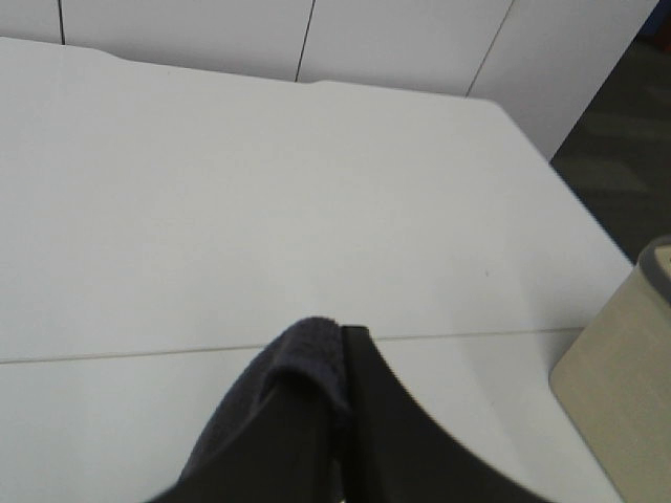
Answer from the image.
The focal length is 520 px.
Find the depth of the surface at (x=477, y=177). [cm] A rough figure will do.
Around 88 centimeters
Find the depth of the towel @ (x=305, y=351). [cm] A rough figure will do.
Around 10 centimeters
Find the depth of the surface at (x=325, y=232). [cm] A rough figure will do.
Around 69 centimeters
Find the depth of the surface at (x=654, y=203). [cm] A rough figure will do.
Around 237 centimeters
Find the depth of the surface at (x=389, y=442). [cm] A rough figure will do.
Around 7 centimeters
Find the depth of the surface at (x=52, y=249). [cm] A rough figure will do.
Around 57 centimeters
